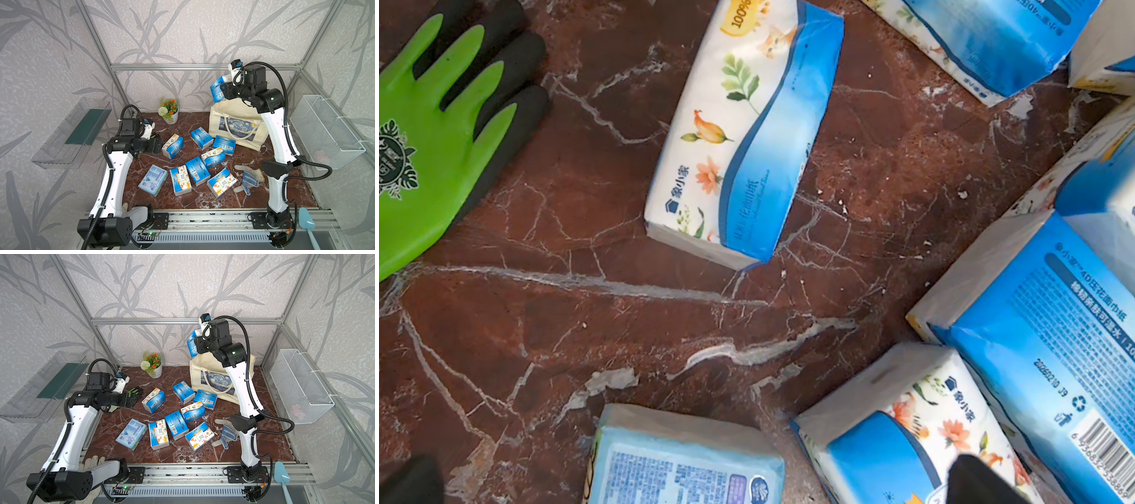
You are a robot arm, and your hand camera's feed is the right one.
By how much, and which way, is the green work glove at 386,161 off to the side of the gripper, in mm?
Best guess: 189 mm left.
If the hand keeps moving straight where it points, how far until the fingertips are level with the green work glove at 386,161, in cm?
Estimated 22.1 cm.
